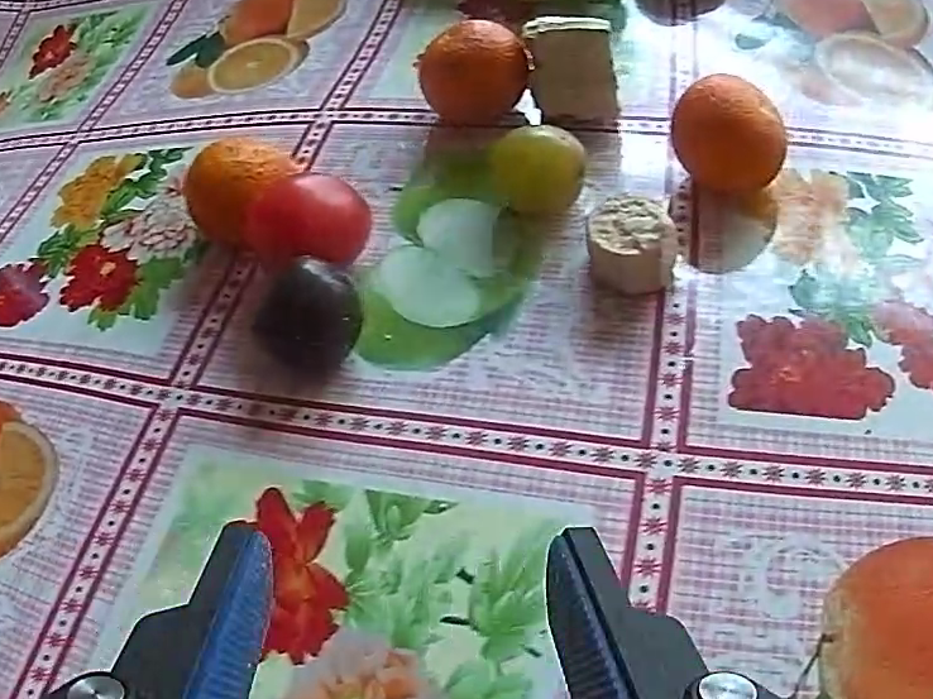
Operator: Relative to the red tomato @ [307, 218], where is the green fruit @ [535, 166] along the camera's left/right, up/down and forward/back axes?
(1) 6.0 cm to the right, 1.5 cm up, 0.3 cm forward
(2) 6.0 cm to the left, 1.5 cm up, 0.3 cm forward
Robot: (1) 6.0 cm to the right, 1.5 cm up, 0.3 cm forward
Operator: From this view, does the dark plum appear wider than 1 cm?
(1) Yes
(2) No
Robot: (1) Yes
Operator: Relative to the dark plum, is the green fruit @ [535, 166] on the left or the right in the image?
(1) right
(2) left
Robot: (1) right
Operator: Is a gripper opening of 1 cm wide enough to fit around the green fruit @ [535, 166]?
(1) Yes
(2) No
Robot: (2) No
